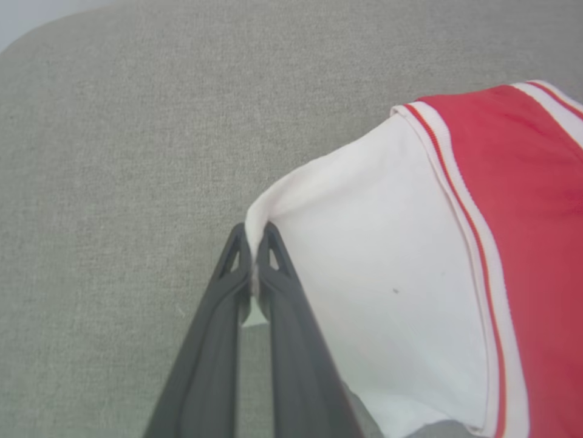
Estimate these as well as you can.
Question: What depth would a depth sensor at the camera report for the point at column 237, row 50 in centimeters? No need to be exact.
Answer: 23 centimetres.

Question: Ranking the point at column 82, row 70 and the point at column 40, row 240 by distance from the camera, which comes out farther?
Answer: The point at column 82, row 70.

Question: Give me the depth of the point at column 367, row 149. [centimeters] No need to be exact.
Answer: 17 centimetres.

